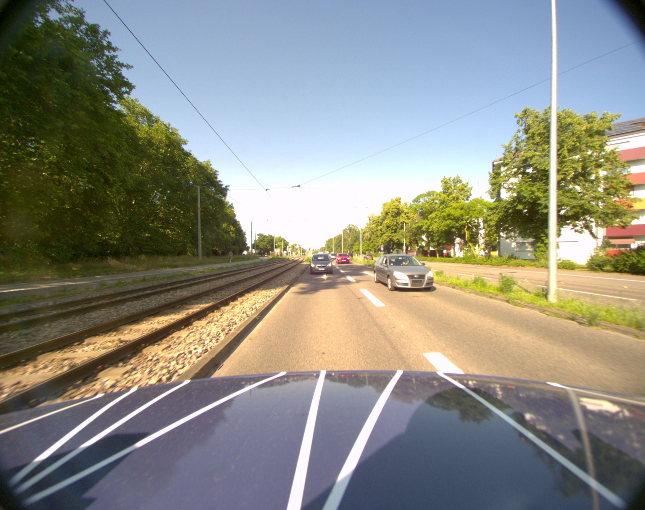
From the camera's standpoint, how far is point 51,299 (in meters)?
7.20

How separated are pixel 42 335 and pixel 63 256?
65.2ft

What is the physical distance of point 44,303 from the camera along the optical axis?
6.88 meters

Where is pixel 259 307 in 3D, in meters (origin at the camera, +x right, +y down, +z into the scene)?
(-1.92, 1.48, 6.74)

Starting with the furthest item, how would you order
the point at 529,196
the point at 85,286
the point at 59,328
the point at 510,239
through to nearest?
the point at 510,239
the point at 529,196
the point at 85,286
the point at 59,328

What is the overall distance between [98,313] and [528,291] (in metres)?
14.0

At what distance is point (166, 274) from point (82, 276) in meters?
3.95

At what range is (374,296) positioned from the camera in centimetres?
799

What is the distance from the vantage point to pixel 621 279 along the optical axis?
11.4 m

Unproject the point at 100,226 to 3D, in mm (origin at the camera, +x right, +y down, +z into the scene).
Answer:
(-18148, -2515, 18429)

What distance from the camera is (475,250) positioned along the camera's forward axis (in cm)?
2839

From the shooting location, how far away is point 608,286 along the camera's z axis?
10.1 m

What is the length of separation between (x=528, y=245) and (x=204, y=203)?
44.3 m

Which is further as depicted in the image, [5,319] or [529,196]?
[529,196]

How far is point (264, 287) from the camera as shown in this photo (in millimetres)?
10562

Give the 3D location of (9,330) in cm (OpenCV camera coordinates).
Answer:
(-703, 162, 507)

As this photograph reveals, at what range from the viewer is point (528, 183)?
1753 centimetres

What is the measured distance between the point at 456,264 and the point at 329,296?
21.6 m

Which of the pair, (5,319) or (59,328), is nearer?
(59,328)

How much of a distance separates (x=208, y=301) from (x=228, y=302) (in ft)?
4.92

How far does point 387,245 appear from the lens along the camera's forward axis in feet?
226

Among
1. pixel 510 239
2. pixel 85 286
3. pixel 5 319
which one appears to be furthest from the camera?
pixel 510 239
